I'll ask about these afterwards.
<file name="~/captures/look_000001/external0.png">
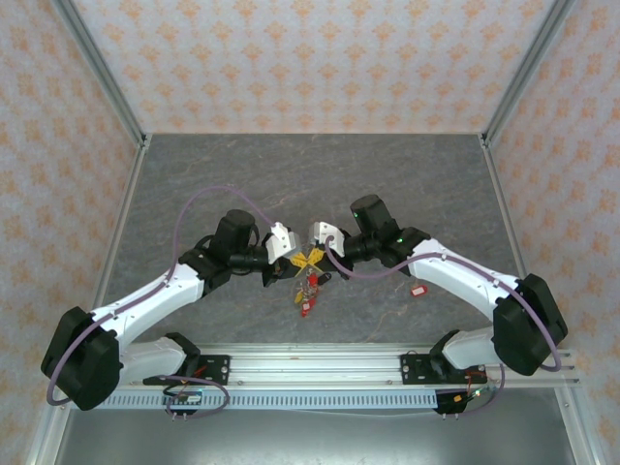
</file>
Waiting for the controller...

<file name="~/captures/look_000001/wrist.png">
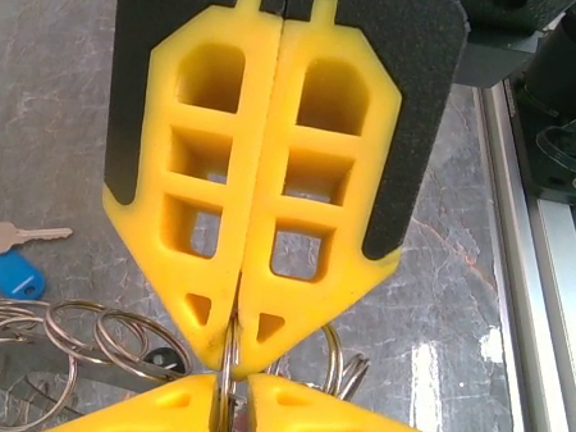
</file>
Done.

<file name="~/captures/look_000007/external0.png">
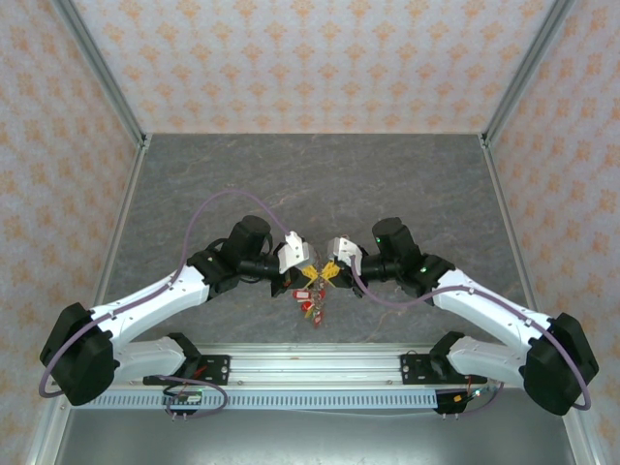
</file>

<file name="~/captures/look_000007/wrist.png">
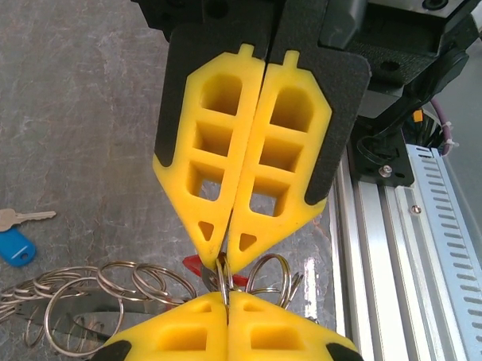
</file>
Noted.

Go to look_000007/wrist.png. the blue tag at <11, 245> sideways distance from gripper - left: 7 in
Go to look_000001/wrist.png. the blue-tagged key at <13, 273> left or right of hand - left
